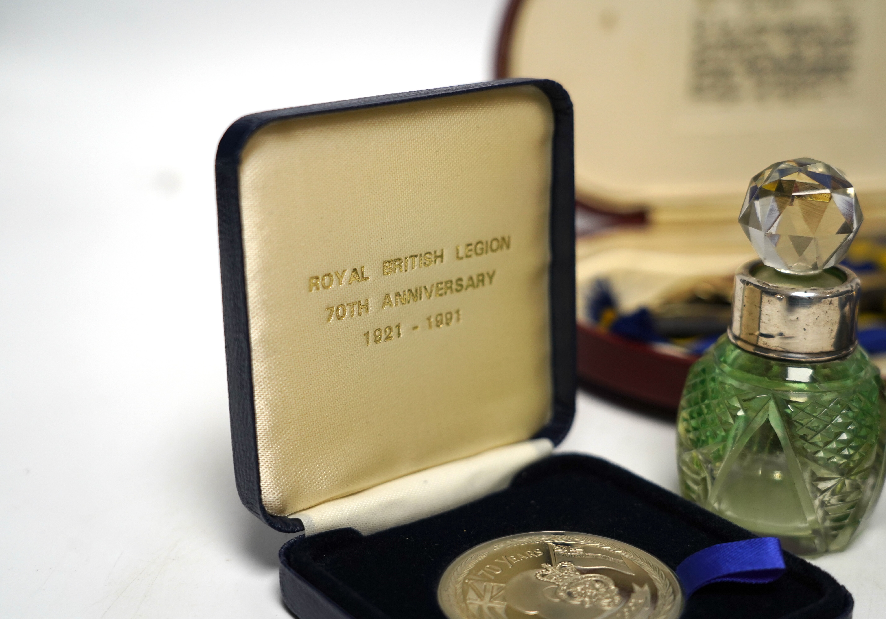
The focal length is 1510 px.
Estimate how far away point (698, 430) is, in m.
0.282
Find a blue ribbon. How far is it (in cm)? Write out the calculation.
Location: (733, 564)
Opposite edges: (677, 574), (781, 555)
Size in pixels = sqrt((781 - 677)^2 + (574 - 555)^2) = 106 px
Actual size ≈ 1.8 cm
Depth = focal length * actual size / size in pixels = 1510 * 1.8 / 106 = 25.6 cm
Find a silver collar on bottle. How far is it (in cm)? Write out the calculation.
Location: (795, 317)
Opposite edges: (733, 312), (855, 324)
Size in pixels = sqrt((855 - 733)^2 + (324 - 312)^2) = 123 px
Actual size ≈ 2.2 cm
Depth = focal length * actual size / size in pixels = 1510 * 2.2 / 123 = 27.0 cm
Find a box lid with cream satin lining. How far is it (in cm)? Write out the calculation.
Location: (393, 289)
Opposite edges: (287, 529), (485, 83)
Size in pixels = sqrt((485 - 287)^2 + (529 - 83)^2) = 488 px
Actual size ≈ 9.1 cm
Depth = focal length * actual size / size in pixels = 1510 * 9.1 / 488 = 28.2 cm
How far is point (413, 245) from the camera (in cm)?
28.1
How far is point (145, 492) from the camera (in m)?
0.310
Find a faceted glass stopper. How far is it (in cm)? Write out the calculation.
Location: (800, 215)
Opposite edges: (742, 209), (860, 221)
Size in pixels = sqrt((860 - 742)^2 + (221 - 209)^2) = 119 px
Actual size ≈ 2.1 cm
Depth = focal length * actual size / size in pixels = 1510 * 2.1 / 119 = 26.6 cm
